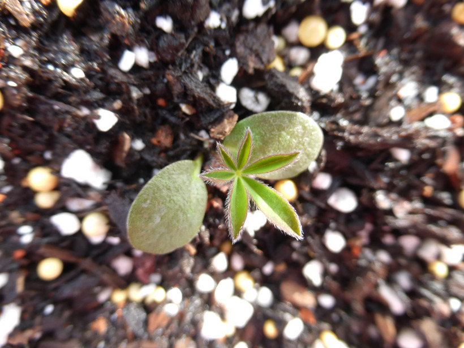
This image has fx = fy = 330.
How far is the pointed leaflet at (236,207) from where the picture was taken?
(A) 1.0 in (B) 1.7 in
(B) 1.7 in

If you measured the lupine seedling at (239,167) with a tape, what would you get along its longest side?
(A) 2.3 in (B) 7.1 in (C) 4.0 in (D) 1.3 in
(D) 1.3 in

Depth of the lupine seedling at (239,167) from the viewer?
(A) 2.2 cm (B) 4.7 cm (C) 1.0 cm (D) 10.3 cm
(B) 4.7 cm

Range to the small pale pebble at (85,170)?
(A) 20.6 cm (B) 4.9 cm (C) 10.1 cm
(B) 4.9 cm

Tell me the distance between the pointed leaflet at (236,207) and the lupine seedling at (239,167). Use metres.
0.006 m.

